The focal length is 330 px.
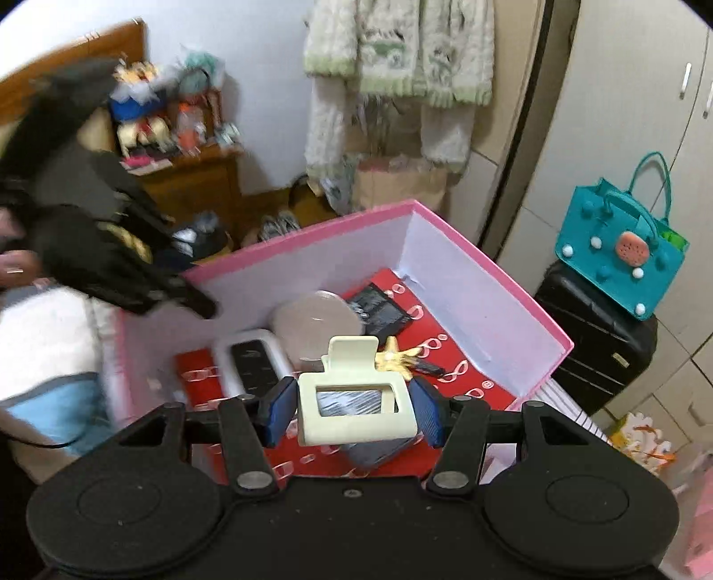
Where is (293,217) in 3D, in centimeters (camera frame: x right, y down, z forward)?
(-26.3, -43.3, 146.9)

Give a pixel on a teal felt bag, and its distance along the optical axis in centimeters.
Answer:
(624, 249), 50.6 centimeters

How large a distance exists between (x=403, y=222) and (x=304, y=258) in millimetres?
113

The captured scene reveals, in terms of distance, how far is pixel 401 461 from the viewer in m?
0.230

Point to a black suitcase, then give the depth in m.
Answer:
(592,335), 0.630 m

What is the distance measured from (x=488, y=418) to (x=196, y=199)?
1.185 meters

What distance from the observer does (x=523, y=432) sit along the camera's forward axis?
7.2 cm

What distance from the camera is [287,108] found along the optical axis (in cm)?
128.8

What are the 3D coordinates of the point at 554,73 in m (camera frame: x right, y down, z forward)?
(0.569, -0.665, 0.615)

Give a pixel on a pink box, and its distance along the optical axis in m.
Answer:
(526, 307), 0.249 m

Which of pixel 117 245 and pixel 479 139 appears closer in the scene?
pixel 117 245

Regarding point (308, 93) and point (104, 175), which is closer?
point (104, 175)

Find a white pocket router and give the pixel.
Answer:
[251, 364]

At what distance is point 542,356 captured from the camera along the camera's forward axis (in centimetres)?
24.5

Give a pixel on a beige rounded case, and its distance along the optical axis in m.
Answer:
(311,321), 0.306 m

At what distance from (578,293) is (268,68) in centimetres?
139.9

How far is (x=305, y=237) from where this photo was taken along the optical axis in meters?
0.272

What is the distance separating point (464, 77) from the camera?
2.528ft

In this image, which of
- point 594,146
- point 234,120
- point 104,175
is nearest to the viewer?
point 104,175

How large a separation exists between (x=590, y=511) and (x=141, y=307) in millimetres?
216

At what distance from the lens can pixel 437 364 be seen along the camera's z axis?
30.7 cm

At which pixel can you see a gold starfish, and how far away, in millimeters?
(395, 354), 307 millimeters

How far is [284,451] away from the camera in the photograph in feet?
0.781
